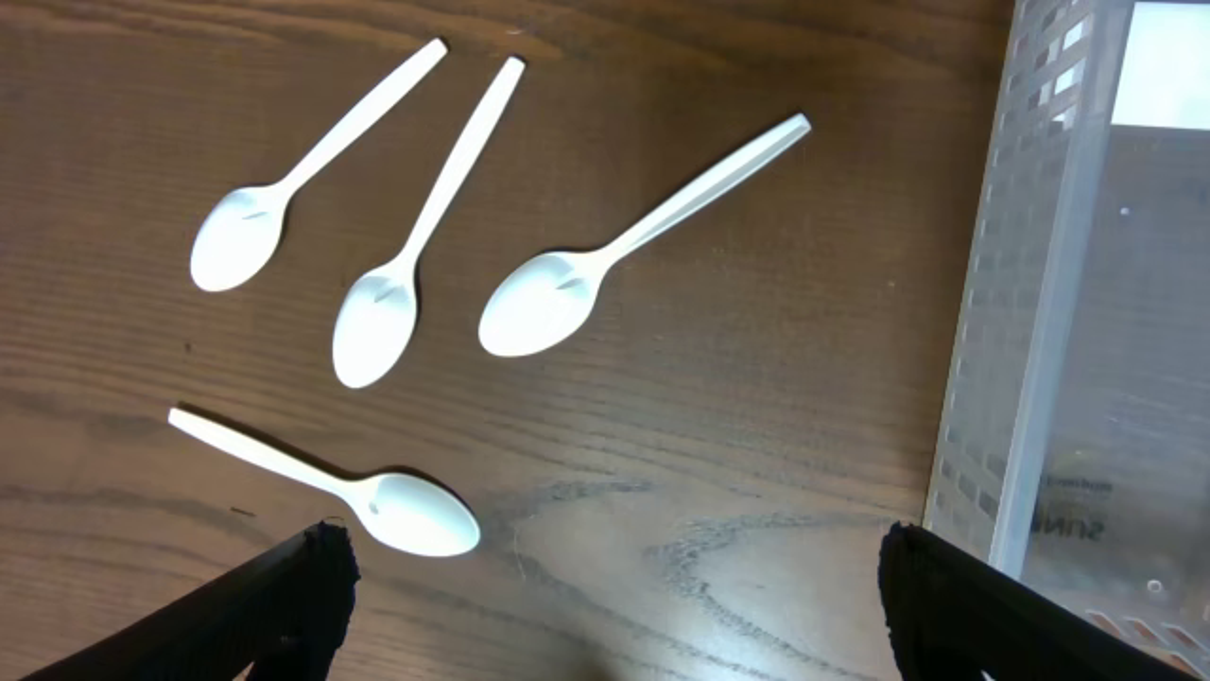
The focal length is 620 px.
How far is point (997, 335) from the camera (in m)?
0.21
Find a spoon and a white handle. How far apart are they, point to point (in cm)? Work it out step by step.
Spoon: at (237, 239), depth ≈ 29.3 cm
White handle: at (413, 69), depth ≈ 27.5 cm
Offset in the image plane ≈ 11.7 cm
Depth offset = 29.3 − 27.5 = 1.8 cm
Straight-line distance = √(offset in the image plane² + depth offset²) = √(11.7² + 1.8²) = 11.8 cm
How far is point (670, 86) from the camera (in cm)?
26.0
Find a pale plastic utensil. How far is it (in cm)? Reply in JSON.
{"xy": [413, 517], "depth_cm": 29.2}
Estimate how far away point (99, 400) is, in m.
0.32
